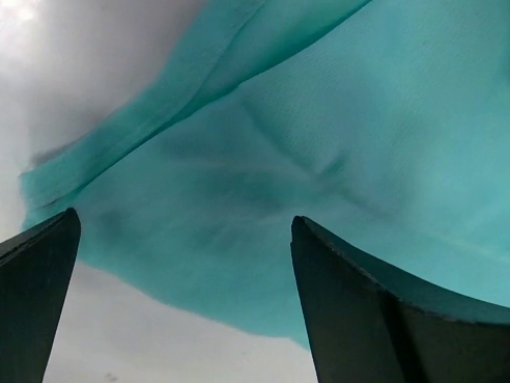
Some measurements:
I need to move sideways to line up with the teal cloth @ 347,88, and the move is 6 centimeters right.
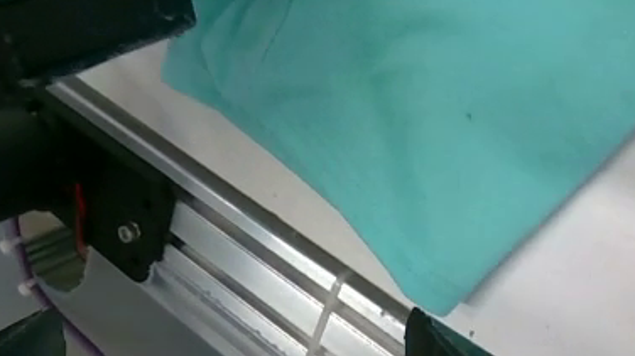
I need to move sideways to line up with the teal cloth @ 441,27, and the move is 7 centimeters right.
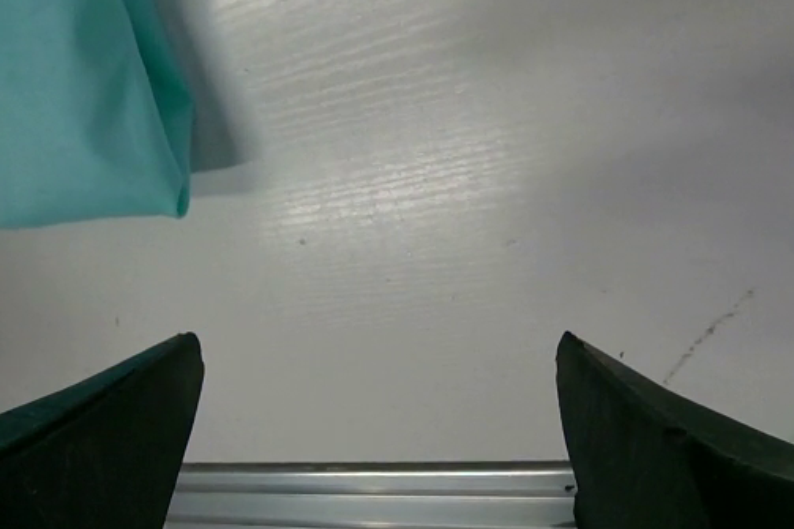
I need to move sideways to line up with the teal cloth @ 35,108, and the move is 15 centimeters left.
